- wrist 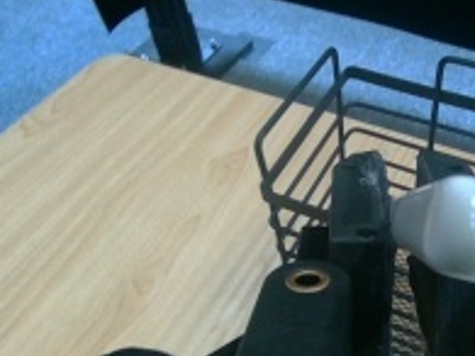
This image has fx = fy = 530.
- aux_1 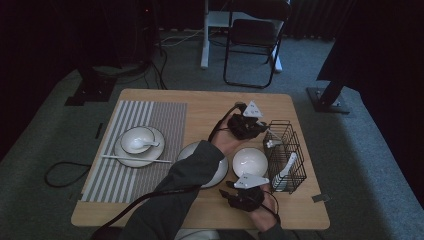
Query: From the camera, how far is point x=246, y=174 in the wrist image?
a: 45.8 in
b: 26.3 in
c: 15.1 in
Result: c
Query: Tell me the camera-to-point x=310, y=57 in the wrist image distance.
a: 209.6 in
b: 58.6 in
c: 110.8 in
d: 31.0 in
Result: b
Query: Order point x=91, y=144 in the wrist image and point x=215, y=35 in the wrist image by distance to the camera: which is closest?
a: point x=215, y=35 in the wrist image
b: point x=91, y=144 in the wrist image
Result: b
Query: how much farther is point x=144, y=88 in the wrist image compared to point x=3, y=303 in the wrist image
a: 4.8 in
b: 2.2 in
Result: a
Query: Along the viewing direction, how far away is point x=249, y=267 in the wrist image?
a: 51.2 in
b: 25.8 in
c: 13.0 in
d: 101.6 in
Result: c
